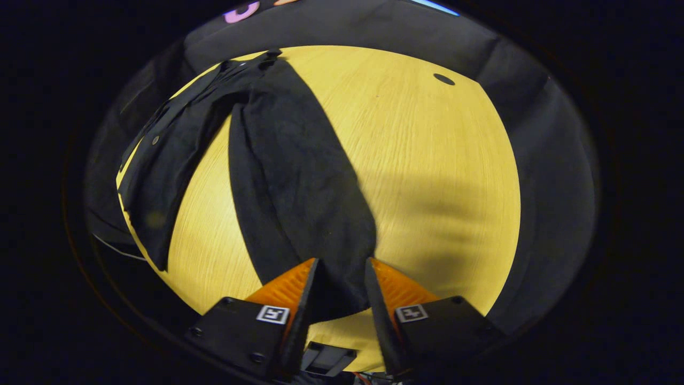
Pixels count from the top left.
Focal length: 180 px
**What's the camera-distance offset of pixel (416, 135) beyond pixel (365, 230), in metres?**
0.031 m

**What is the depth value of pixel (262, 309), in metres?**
0.065 m

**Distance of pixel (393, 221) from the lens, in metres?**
0.159 m

